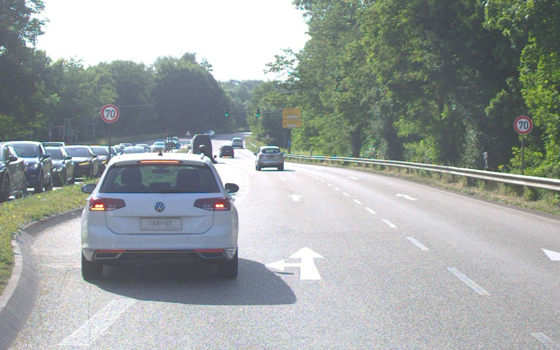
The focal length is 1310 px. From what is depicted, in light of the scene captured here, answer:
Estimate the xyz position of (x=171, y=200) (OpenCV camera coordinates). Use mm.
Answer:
(-1128, 259, 13559)

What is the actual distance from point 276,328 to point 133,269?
10.3 ft

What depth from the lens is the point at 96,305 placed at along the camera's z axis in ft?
40.9

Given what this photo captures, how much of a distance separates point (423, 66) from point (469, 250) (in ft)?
159

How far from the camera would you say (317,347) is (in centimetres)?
1001

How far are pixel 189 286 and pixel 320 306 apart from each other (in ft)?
6.93

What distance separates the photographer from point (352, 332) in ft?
35.6

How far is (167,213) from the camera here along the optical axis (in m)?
13.4

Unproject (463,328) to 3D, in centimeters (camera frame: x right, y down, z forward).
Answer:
(156, 129, 1107)

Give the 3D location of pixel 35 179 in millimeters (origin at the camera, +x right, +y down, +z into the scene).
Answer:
(-6597, 133, 35322)

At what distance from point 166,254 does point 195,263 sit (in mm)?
359

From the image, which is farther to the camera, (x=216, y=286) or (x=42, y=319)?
(x=216, y=286)

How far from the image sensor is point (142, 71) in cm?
4271

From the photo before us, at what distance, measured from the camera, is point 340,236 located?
22327 millimetres

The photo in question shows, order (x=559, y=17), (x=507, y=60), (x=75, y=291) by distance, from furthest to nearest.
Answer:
(x=507, y=60) → (x=559, y=17) → (x=75, y=291)

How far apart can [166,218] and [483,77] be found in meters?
44.2

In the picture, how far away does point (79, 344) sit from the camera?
10069 millimetres

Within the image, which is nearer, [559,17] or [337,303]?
[337,303]

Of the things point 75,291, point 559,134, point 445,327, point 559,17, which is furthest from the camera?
point 559,134

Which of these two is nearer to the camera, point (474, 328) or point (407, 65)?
point (474, 328)

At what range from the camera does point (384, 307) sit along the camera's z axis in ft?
40.4

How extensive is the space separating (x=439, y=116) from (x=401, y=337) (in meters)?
68.1

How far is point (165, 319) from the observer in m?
11.5
